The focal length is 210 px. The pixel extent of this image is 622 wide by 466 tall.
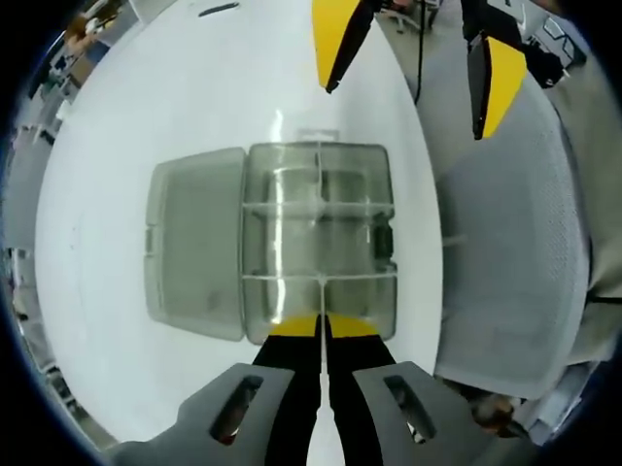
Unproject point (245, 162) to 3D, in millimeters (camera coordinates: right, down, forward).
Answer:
(-62, -53, 159)

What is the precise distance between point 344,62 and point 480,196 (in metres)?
0.220

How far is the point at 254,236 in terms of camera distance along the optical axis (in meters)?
0.173

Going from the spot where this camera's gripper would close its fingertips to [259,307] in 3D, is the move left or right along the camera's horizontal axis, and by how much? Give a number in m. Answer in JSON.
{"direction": "left", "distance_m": 0.053}

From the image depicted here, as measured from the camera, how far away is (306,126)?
213mm

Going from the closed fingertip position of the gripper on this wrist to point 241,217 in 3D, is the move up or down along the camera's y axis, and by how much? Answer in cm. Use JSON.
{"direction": "up", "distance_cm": 5.7}

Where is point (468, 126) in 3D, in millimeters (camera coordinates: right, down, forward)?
(184, -123, 184)

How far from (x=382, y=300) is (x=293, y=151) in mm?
163

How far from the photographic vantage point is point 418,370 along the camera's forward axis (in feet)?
0.172

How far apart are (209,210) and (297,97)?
16.8cm

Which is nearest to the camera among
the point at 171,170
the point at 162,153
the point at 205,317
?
the point at 205,317

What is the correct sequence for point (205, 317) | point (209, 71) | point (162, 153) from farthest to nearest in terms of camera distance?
point (209, 71), point (162, 153), point (205, 317)

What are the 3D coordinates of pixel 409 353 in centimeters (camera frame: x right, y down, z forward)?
(10.1, 14.4, 18.5)

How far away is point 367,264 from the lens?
19.5cm

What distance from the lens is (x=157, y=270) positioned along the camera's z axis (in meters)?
0.160

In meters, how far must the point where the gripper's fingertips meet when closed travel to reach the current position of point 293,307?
0.070

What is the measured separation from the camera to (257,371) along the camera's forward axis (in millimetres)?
55

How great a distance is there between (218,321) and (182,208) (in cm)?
11.5

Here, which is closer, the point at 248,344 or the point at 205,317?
the point at 205,317

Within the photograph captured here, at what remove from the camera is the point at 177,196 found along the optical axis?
174mm

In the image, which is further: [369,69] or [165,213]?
[369,69]

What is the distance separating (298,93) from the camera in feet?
0.720

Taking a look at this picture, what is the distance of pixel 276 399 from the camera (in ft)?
0.140

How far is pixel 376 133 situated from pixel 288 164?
11.2cm

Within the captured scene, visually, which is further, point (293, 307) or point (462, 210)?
point (462, 210)

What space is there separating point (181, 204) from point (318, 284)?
0.159 m

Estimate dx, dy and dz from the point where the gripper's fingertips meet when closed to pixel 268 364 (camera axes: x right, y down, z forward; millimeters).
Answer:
(-16, 1, -62)
